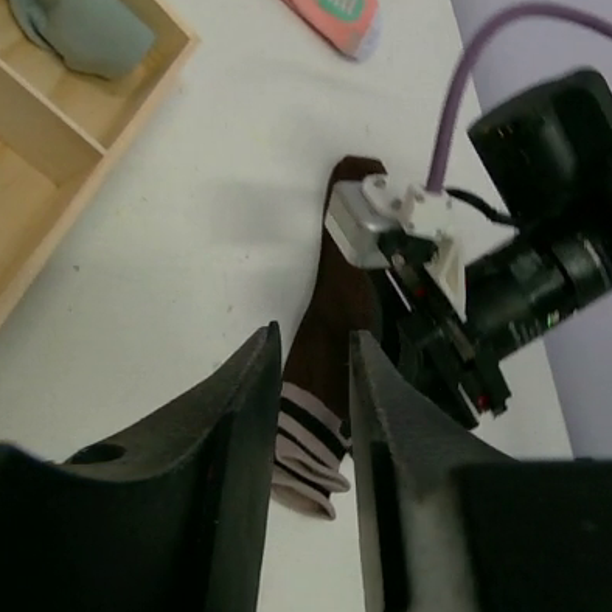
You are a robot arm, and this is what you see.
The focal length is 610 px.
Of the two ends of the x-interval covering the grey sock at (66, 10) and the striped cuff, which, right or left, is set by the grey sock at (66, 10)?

Left.

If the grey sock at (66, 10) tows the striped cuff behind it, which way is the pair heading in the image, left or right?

Left.

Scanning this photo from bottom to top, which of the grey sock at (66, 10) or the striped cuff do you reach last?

The grey sock.

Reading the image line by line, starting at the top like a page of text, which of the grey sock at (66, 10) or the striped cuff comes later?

The striped cuff.

